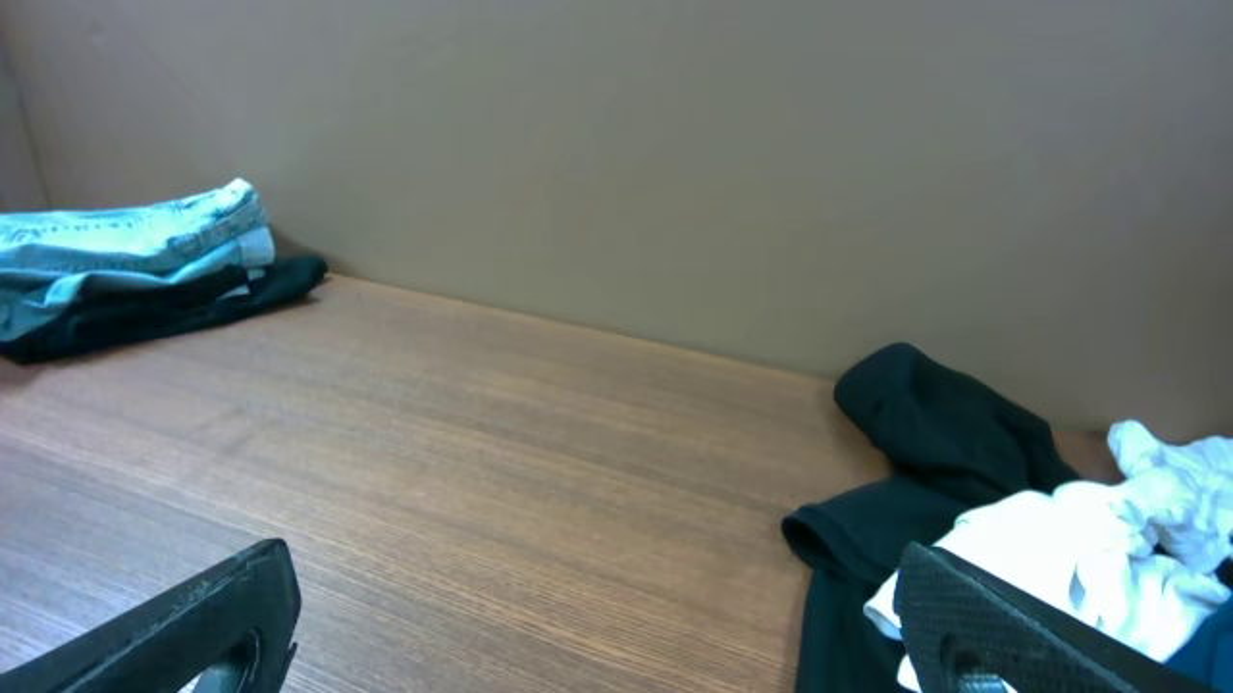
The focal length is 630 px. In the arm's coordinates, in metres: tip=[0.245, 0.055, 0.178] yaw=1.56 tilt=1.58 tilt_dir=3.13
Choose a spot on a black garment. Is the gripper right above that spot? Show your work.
Black garment: pixel (944, 443)
Where the gripper would land: below the picture
Offset right in the picture ≈ 0.249 m
Offset up in the picture ≈ 0.303 m
Picture right, in the arm's axes = (cos(yaw), sin(yaw)) = (cos(1.56), sin(1.56)) = (0.011, 1.000)
Picture up, in the arm's axes = (-sin(yaw), cos(yaw)) = (-1.000, 0.011)
Move = offset right × picture right + offset up × picture up = 0.249 × (0.011, 1.000) + 0.303 × (-1.000, 0.011) = (-0.300, 0.252) m
Goal = tip + move = (0.245, 0.055) + (-0.300, 0.252) = (-0.055, 0.307) m
Length of the move = √((-0.300)² + 0.252²) = 0.392 m
Lined up (within 0.02 m)? 0.392 ≥ 0.02, so no
